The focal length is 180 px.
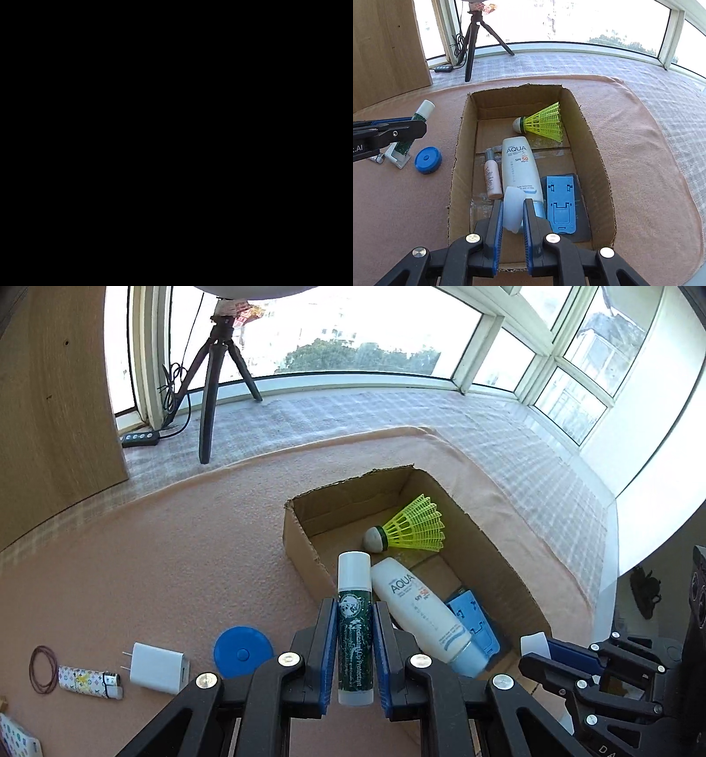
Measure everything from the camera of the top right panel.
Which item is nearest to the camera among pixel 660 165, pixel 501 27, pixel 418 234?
pixel 418 234

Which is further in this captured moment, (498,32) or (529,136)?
(498,32)

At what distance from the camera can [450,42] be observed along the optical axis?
16.85 inches

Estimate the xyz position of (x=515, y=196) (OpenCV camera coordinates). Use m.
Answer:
(-0.010, 0.038, 0.121)

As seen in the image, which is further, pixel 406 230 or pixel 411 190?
pixel 411 190

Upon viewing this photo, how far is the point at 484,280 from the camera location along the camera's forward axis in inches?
6.23

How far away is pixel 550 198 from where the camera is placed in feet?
0.70

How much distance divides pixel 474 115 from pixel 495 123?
0.135ft

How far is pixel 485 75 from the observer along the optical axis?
441 millimetres

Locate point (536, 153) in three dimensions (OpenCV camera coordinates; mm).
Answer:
(11, 17, 272)

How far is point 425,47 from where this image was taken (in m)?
0.47

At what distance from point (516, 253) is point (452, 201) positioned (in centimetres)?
10.0

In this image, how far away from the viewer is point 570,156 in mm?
270

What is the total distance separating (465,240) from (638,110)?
431mm

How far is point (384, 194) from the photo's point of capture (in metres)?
0.22

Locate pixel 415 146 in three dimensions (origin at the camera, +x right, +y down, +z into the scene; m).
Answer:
(-0.217, 0.002, 0.287)

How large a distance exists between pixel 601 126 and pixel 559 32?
418mm

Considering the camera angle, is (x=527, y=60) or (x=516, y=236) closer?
(x=516, y=236)

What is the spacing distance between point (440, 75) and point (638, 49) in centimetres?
78.7

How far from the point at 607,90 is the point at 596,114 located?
0.11 metres

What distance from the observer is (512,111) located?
31.5cm

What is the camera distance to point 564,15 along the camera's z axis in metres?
0.48

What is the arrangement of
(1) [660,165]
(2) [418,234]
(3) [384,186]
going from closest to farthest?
(2) [418,234], (3) [384,186], (1) [660,165]
